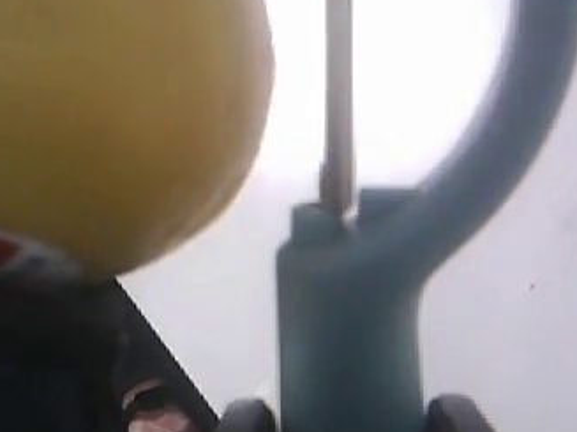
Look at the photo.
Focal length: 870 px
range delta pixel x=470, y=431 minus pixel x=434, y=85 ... -13.8 in
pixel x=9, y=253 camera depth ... 3.6 in
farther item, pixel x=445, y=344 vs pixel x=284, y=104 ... pixel x=284, y=104
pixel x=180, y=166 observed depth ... 3.7 in
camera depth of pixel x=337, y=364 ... 3.9 in
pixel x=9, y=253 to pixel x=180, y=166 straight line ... 0.8 in
